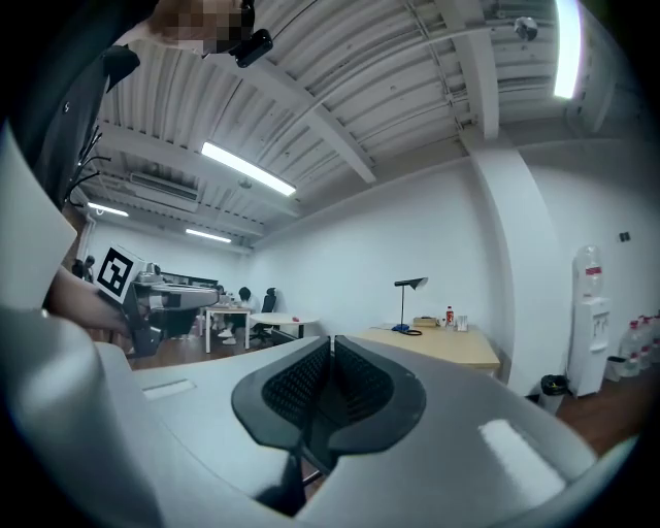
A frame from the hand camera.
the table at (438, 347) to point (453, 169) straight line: 203 cm
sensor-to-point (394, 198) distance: 202 cm
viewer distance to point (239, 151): 183 cm
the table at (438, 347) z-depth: 79 cm
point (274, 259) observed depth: 380 cm
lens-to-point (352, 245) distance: 236 cm
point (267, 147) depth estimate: 184 cm
